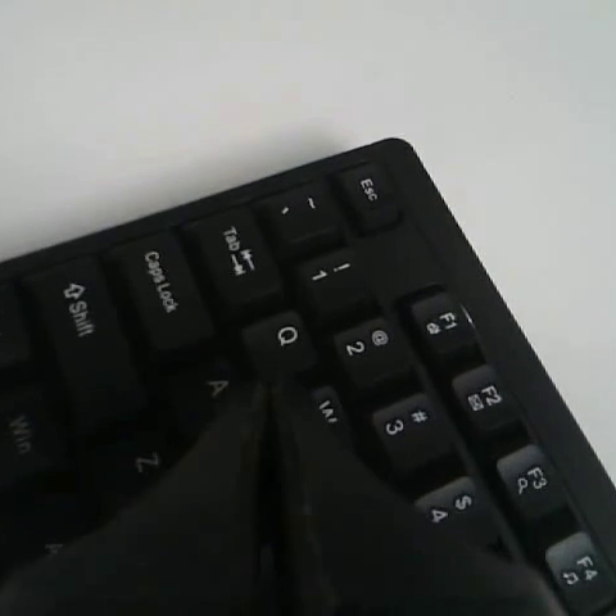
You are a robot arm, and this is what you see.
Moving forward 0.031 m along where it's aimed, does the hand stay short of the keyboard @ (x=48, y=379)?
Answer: No
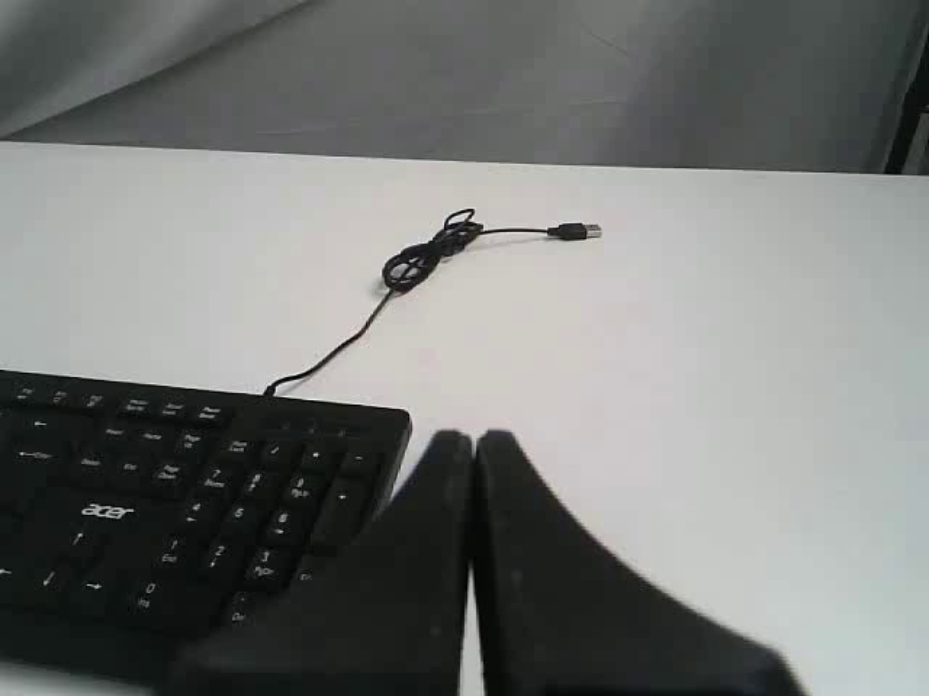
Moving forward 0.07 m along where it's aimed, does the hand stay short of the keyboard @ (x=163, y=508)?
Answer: Yes
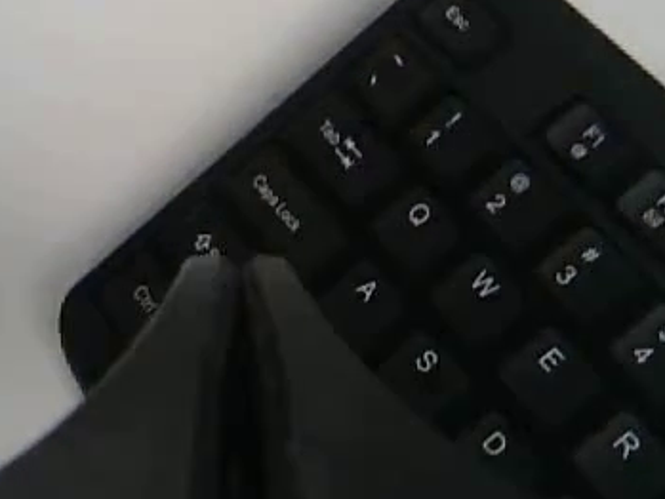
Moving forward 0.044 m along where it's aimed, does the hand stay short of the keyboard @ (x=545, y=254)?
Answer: Yes
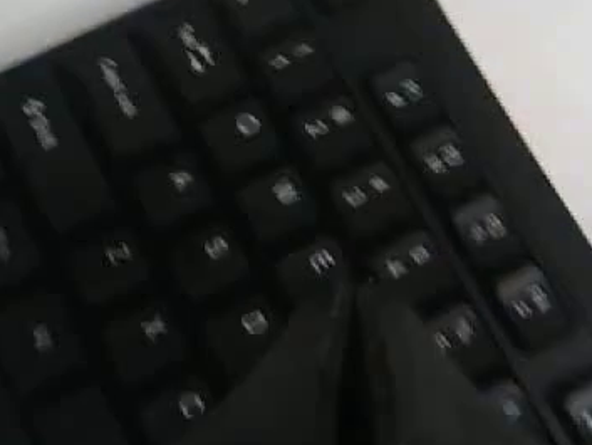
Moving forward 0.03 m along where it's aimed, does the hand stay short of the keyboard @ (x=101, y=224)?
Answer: Yes
